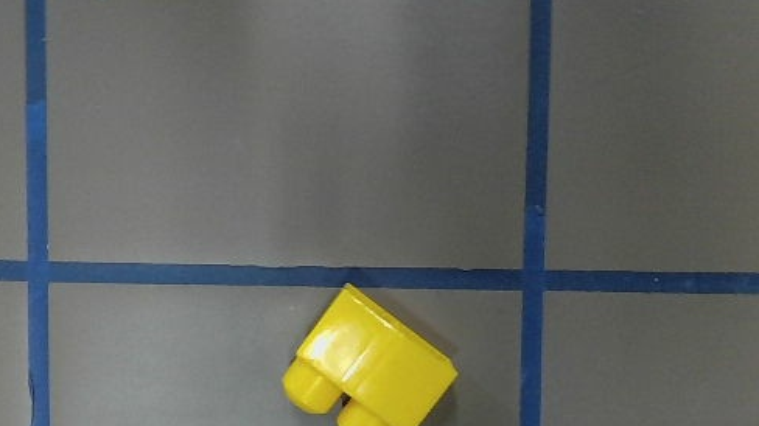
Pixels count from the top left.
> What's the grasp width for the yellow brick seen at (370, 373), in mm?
Just about 63 mm.
